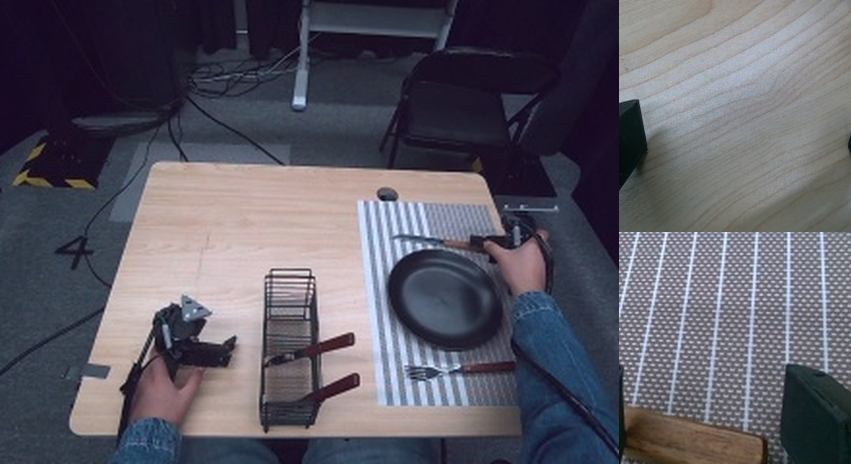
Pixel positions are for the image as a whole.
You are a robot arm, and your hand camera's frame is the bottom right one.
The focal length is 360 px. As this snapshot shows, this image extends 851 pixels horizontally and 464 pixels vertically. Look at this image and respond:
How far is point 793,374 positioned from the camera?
0.09 metres

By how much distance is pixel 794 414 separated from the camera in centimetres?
9.0

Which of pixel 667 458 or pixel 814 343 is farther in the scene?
pixel 814 343

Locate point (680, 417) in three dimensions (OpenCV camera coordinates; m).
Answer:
(-0.017, 0.022, 0.109)

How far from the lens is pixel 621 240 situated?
153mm

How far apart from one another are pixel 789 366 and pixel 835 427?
0.080 ft

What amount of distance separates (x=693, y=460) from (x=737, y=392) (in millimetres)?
30

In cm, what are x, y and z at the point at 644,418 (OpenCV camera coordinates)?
(-2.4, 1.9, 9.1)

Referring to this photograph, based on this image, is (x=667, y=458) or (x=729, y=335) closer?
(x=667, y=458)

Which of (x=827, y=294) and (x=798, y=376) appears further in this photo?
(x=827, y=294)

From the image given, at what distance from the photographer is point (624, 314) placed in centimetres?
13.6

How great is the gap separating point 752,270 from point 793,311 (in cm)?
2.4

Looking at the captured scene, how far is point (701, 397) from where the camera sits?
121 millimetres

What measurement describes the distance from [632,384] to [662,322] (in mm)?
27

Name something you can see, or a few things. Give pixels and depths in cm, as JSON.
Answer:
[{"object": "striped placemat", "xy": [720, 277], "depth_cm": 14.5}]

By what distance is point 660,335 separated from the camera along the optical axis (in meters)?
0.13

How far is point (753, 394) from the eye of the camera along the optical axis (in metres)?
0.12

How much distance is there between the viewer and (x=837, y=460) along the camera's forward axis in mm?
73
